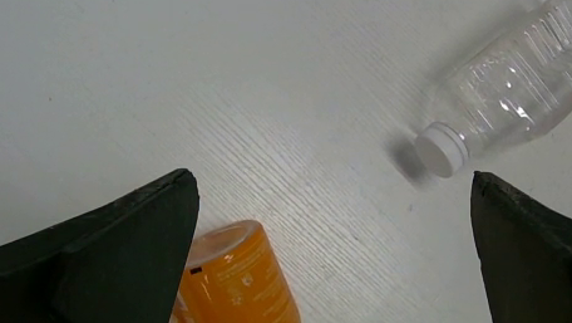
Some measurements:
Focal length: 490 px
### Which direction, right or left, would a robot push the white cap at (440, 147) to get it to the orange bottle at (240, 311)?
left

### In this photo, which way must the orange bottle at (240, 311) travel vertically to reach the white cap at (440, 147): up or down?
up

